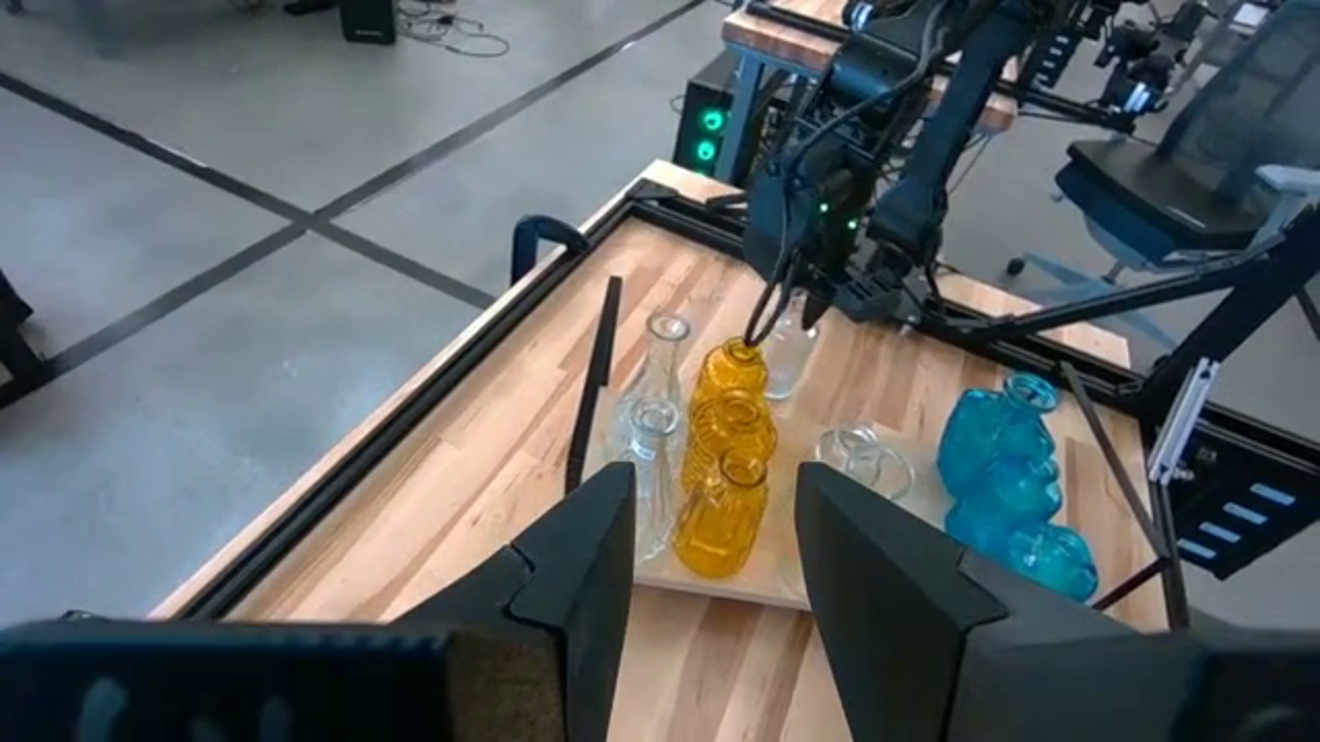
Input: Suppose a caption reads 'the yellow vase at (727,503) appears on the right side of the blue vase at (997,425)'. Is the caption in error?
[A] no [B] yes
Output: [B] yes
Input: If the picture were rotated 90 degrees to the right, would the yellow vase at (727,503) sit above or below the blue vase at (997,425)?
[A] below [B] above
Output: [B] above
